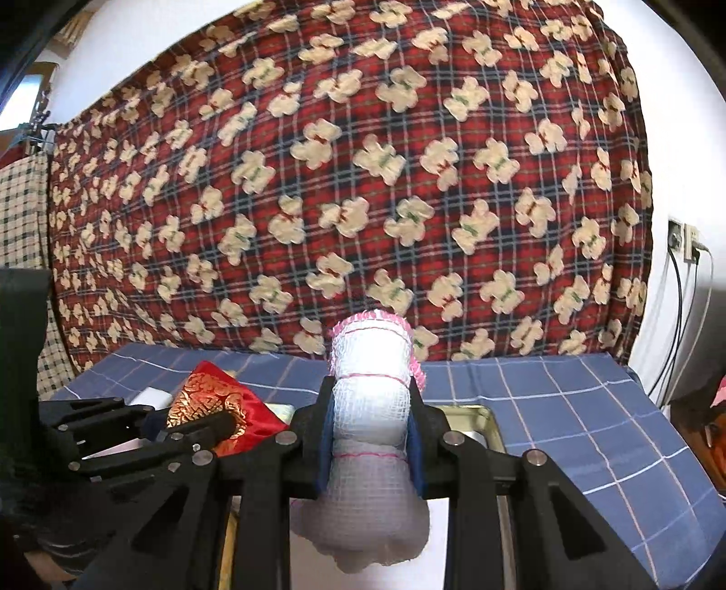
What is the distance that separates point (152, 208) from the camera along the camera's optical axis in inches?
16.08

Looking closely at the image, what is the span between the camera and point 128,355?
1.638 ft

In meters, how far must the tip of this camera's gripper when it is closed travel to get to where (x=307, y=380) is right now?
0.328

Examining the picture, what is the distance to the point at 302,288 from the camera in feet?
1.471

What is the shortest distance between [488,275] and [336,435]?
15.65 inches

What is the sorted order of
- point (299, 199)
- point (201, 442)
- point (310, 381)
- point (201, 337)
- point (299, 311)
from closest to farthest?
point (201, 442) → point (299, 199) → point (310, 381) → point (299, 311) → point (201, 337)

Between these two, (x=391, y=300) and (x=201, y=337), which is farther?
(x=201, y=337)

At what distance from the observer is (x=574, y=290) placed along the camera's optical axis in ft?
1.292

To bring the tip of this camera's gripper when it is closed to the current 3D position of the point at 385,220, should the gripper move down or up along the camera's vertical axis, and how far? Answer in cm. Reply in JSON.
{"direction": "up", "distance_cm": 17.3}

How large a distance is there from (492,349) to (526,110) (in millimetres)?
422

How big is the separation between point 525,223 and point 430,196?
159mm

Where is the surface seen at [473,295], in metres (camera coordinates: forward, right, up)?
(0.430, 0.174, 0.028)

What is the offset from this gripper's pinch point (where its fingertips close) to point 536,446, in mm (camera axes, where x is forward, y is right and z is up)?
(129, 200, -122)

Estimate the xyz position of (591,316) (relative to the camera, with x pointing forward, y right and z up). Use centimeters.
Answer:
(40.2, 42.8, -0.7)

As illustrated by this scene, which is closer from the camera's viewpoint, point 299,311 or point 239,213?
point 239,213

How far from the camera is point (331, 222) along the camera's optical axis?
1.321 ft

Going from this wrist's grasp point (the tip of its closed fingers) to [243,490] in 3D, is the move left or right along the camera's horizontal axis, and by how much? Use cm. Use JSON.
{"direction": "left", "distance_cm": 3.1}

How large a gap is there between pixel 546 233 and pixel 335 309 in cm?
37.5

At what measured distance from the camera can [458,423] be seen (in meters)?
0.287

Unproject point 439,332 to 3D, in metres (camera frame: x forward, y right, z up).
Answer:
(0.463, 0.125, -0.034)

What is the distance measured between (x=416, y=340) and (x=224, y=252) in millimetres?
366

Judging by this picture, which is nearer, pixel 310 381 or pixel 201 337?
pixel 310 381

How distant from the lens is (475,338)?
456 millimetres

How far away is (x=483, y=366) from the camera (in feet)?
1.430

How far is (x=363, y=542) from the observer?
0.061 m

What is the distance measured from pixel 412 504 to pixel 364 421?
33mm

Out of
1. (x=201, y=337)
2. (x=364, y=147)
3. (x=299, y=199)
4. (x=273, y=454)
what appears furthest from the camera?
(x=201, y=337)
